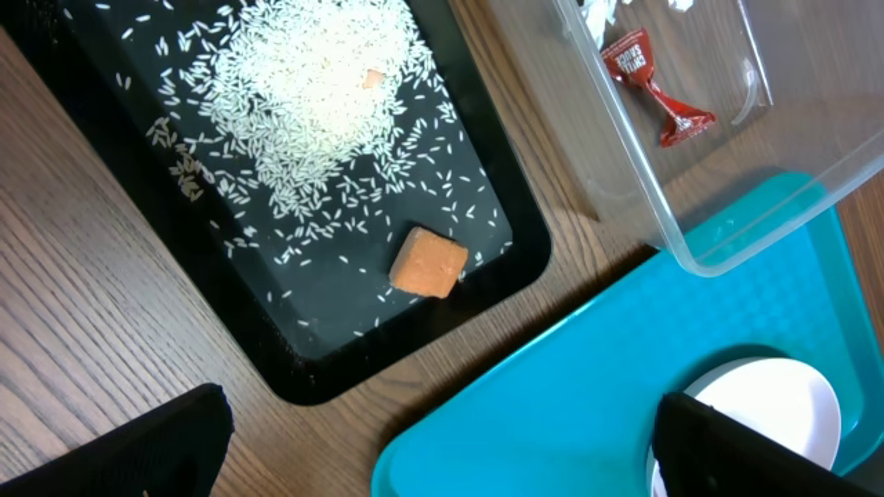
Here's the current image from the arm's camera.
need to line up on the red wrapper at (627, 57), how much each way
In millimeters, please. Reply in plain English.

The end effector points straight at the red wrapper after shifting 115 mm right and 58 mm up.

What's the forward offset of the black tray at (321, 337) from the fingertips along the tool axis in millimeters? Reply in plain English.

Along the gripper's pointing direction, the black tray lies ahead of the fingertips by 166 mm.

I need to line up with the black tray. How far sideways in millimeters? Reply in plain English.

The horizontal offset in the image from the tool tip to the black tray is 79 mm left.

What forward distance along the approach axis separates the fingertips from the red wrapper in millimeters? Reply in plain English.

Along the tool axis, the red wrapper sits beyond the tool tip by 232 mm.

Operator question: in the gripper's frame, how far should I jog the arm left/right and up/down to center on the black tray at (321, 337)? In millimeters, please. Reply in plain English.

The sideways and vertical offset from the gripper's axis to the black tray at (321, 337) is 79 mm left and 108 mm down.

